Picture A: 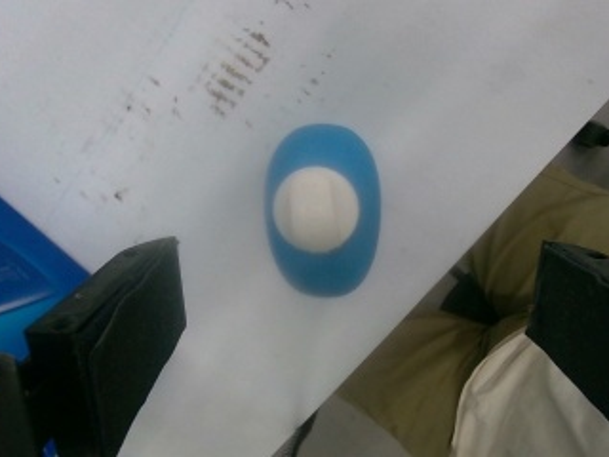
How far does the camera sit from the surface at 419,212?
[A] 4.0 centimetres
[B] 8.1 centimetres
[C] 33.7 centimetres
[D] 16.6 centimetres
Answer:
[C] 33.7 centimetres
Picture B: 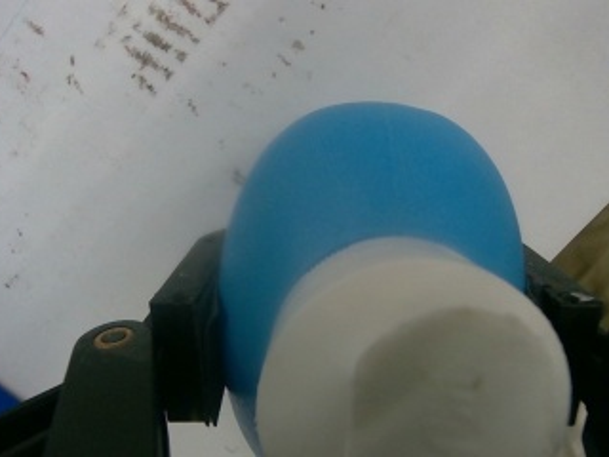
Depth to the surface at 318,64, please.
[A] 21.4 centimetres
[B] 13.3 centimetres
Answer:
[A] 21.4 centimetres
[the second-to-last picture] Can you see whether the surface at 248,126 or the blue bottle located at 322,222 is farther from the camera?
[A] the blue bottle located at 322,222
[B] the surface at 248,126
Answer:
[B] the surface at 248,126
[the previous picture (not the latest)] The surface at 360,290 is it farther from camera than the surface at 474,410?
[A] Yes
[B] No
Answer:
[B] No
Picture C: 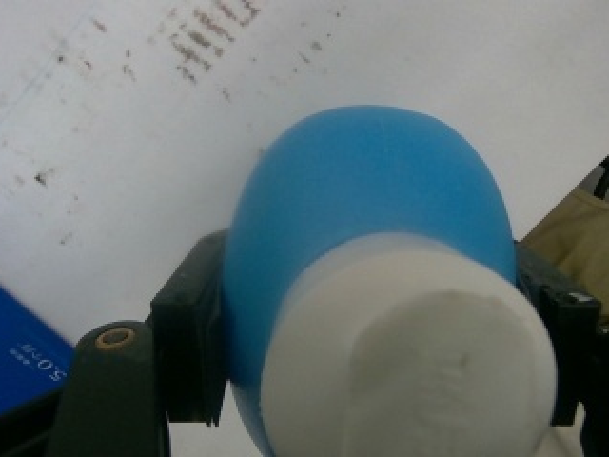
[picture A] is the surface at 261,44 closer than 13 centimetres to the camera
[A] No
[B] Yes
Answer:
[A] No
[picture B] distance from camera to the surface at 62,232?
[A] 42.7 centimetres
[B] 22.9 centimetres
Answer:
[B] 22.9 centimetres
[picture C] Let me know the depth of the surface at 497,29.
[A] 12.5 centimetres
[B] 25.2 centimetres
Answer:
[B] 25.2 centimetres
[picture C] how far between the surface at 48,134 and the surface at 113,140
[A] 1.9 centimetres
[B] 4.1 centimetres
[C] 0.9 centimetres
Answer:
[B] 4.1 centimetres
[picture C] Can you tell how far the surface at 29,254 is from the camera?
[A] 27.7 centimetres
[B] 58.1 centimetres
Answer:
[A] 27.7 centimetres
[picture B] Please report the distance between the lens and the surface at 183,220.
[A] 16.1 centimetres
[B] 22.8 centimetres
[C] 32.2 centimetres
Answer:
[B] 22.8 centimetres
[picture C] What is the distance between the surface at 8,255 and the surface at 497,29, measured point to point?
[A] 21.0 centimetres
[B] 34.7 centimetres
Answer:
[B] 34.7 centimetres
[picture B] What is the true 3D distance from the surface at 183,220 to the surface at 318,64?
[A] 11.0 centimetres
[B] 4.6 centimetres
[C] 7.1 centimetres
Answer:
[A] 11.0 centimetres
